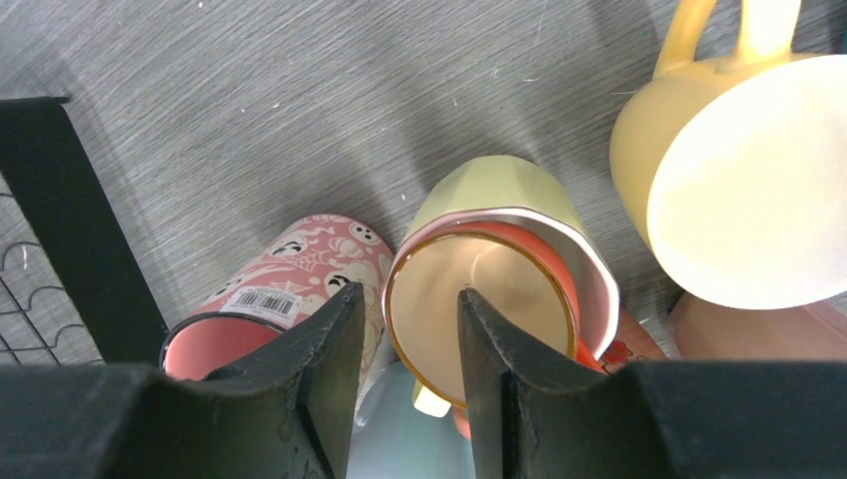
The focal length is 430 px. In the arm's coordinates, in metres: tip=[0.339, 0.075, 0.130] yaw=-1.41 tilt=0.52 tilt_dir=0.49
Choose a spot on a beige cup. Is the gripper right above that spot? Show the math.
Beige cup: at (498, 189)
Going straight down, the gripper lands at: (412, 289)
Gap right in the picture ≈ 0.028 m
Gap up in the picture ≈ 0.033 m
Picture right, in the arm's axes = (cos(yaw), sin(yaw)) = (cos(-1.41), sin(-1.41)) = (0.160, -0.987)
Picture up, in the arm's axes = (-sin(yaw), cos(yaw)) = (0.987, 0.160)
Move = gap right × picture right + gap up × picture up = 0.028 × (0.160, -0.987) + 0.033 × (0.987, 0.160) = (0.037, -0.022) m
New position = tip + move = (0.339, 0.075) + (0.037, -0.022) = (0.376, 0.053) m
Length of the move = √(0.037² + (-0.022)²) = 0.043 m
Lined up (within 0.02 m)? 0.043 ≥ 0.02, so no
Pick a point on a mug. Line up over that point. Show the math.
Mug: at (727, 145)
Going straight down, the gripper lands at: (412, 289)
Gap right in the picture ≈ 0.097 m
Gap up in the picture ≈ 0.052 m
Picture right, in the arm's axes = (cos(yaw), sin(yaw)) = (cos(-1.41), sin(-1.41)) = (0.160, -0.987)
Picture up, in the arm's axes = (-sin(yaw), cos(yaw)) = (0.987, 0.160)
Move = gap right × picture right + gap up × picture up = 0.097 × (0.160, -0.987) + 0.052 × (0.987, 0.160) = (0.067, -0.087) m
New position = tip + move = (0.339, 0.075) + (0.067, -0.087) = (0.406, -0.012) m
Length of the move = √(0.067² + (-0.087)²) = 0.110 m
Lined up before the move (within 0.02 m)? 0.110 ≥ 0.02, so no
